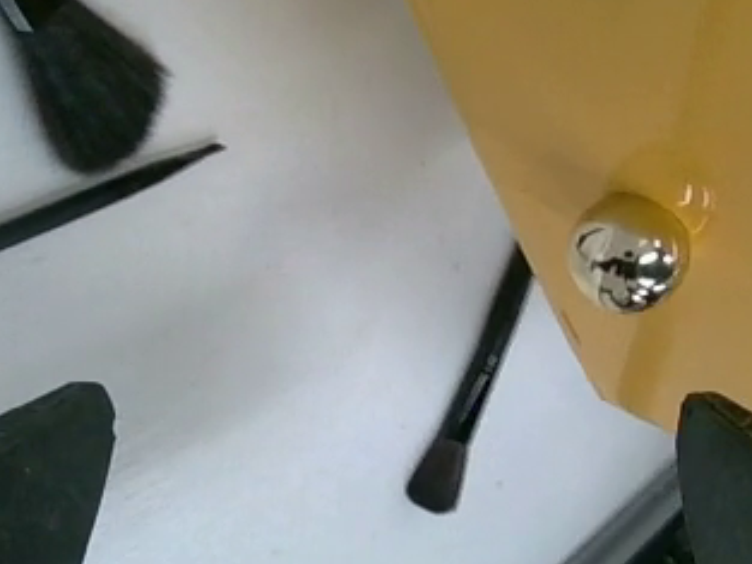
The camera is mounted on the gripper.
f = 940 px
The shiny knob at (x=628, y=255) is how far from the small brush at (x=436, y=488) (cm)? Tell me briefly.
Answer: Around 23.8cm.
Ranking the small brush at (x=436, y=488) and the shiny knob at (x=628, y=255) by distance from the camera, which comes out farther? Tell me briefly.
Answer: The small brush is the farther one.
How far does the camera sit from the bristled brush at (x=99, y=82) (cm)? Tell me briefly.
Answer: Roughly 22.3cm.
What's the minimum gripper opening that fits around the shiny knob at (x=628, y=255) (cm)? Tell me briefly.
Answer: Probably around 2.1cm.
